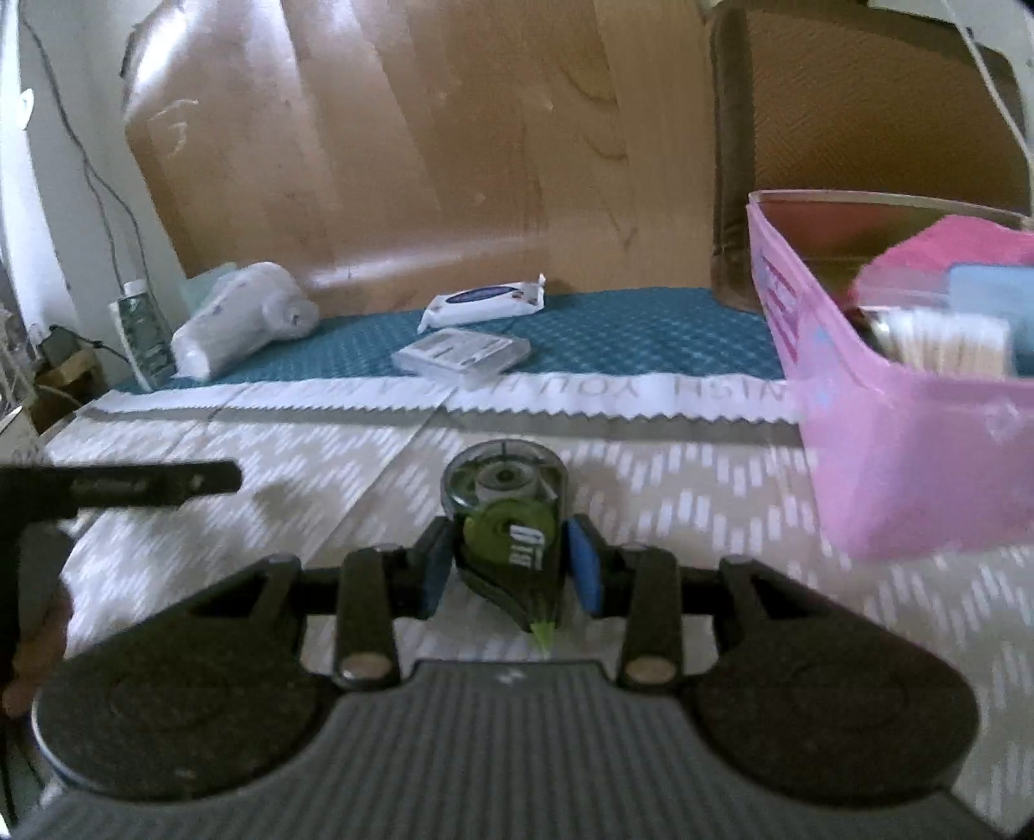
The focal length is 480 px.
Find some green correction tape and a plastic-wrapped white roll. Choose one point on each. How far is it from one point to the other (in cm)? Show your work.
Green correction tape: at (501, 537), depth ≈ 12.9 cm
Plastic-wrapped white roll: at (256, 307), depth ≈ 44.9 cm
Difference in the image plane ≈ 31.2 cm
Depth difference = 44.9 - 12.9 = 32.0 cm
Total distance = sqrt(difference in the image plane^2 + depth difference^2) = sqrt(31.2^2 + 32.0^2) = 44.7 cm
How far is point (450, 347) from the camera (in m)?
0.330
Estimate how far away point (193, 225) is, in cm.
58.6
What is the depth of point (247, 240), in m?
0.582
